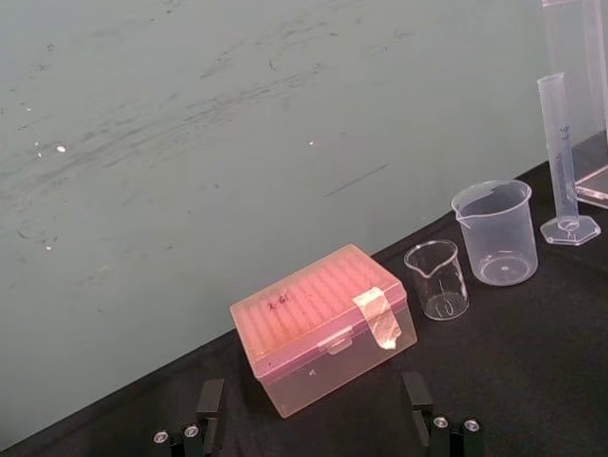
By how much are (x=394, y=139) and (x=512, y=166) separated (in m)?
0.246

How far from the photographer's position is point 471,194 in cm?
36.0

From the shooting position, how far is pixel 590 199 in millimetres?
369

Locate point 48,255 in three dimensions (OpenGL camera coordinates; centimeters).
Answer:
(-35.2, -3.8, -60.4)

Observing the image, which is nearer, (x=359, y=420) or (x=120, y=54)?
(x=359, y=420)

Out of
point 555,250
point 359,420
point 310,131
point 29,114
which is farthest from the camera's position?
point 310,131

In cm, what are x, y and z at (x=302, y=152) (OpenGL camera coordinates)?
(-0.2, 11.3, -66.3)

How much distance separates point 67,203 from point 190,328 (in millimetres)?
262

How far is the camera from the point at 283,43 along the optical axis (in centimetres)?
60.6

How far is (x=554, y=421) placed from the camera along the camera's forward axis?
23.0cm

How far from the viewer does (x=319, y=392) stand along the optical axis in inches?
12.78

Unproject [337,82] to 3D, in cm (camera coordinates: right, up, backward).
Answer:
(4.9, 21.3, -64.5)

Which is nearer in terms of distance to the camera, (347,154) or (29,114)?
(29,114)

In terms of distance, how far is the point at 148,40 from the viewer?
0.556 metres

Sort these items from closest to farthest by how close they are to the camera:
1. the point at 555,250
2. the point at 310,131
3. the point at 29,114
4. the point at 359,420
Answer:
the point at 359,420 → the point at 555,250 → the point at 29,114 → the point at 310,131

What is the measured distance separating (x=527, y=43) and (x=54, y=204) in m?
0.761

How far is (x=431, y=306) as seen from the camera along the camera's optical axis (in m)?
0.342

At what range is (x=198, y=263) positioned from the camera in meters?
0.670

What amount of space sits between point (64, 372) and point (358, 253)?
54.0 cm

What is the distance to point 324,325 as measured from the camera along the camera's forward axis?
314 millimetres

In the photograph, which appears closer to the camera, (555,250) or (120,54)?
(555,250)

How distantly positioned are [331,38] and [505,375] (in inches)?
20.03

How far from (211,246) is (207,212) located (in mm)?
55
